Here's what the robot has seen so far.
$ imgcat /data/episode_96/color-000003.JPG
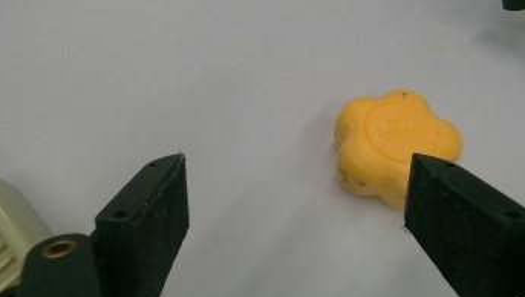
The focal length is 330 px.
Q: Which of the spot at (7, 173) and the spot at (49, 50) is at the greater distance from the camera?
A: spot at (49, 50)
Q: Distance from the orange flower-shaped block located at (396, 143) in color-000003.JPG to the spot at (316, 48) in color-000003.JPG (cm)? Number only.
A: 11.3
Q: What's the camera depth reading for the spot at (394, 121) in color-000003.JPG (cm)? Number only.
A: 16.9
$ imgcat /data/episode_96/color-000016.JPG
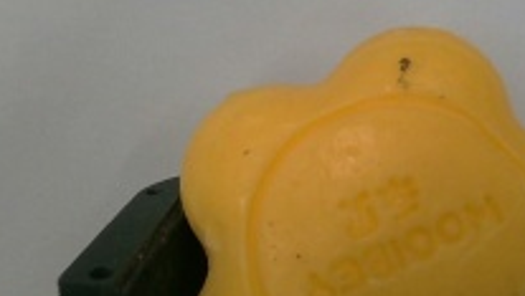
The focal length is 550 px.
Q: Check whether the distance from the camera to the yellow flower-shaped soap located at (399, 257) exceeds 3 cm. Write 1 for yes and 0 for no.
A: 1
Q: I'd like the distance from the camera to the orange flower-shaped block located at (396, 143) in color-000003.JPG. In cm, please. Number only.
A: 16.2
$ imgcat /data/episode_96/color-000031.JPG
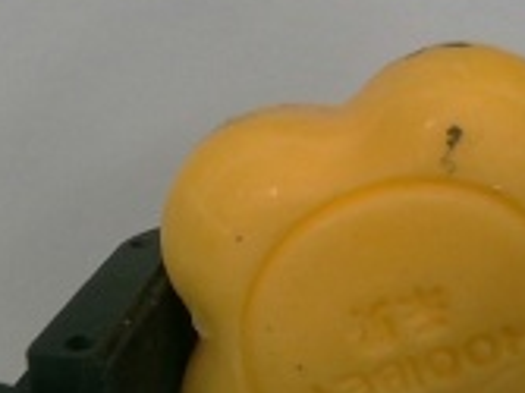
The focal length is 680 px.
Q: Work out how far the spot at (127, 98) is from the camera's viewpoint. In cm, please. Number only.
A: 17.4
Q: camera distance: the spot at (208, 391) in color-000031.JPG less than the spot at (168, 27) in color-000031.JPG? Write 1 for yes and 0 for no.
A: 1
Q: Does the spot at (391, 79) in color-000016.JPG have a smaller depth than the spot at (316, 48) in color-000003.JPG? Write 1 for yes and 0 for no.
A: 1
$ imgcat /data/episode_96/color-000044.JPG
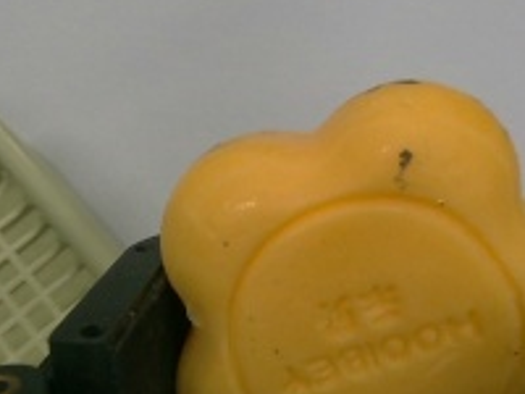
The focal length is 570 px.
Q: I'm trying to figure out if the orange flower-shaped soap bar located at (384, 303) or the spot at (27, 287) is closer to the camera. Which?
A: orange flower-shaped soap bar located at (384, 303)
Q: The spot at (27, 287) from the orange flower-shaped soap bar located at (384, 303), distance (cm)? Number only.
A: 14.1
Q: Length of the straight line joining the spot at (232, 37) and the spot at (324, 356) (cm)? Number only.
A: 17.9
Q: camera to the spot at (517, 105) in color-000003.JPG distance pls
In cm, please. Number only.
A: 21.5
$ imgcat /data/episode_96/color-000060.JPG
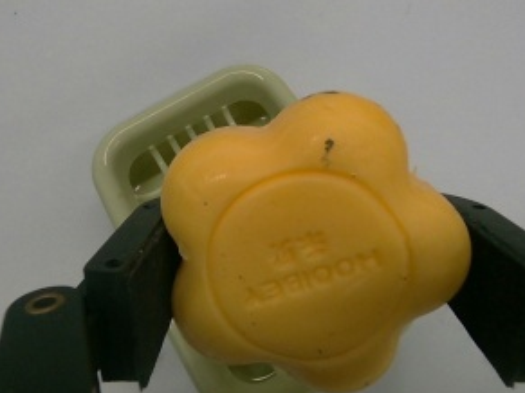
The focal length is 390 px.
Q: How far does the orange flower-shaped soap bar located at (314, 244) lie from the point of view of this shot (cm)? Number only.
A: 6.8
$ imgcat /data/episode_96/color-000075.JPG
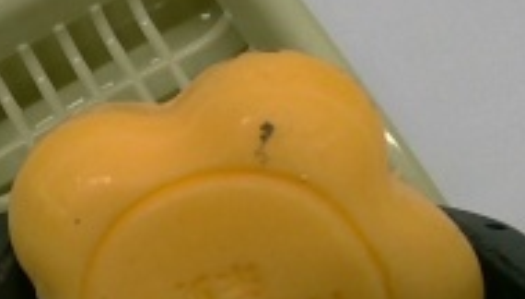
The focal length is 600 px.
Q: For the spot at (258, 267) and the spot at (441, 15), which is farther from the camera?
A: spot at (441, 15)
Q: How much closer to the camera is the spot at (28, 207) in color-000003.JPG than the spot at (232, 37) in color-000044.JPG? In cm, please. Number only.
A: 4.9
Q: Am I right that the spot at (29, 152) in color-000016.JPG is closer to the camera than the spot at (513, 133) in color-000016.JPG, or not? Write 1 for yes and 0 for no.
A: 0
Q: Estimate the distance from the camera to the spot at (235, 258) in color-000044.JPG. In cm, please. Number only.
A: 6.9
